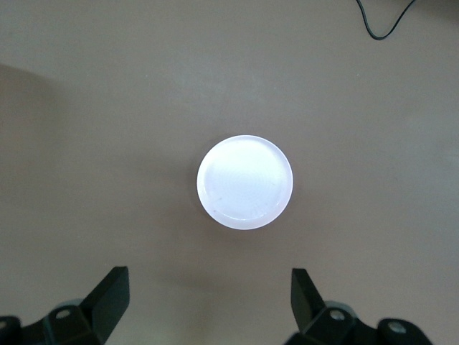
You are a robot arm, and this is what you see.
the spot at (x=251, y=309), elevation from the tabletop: 0.0 cm
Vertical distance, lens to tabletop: 54.3 cm
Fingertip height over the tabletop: 39.1 cm
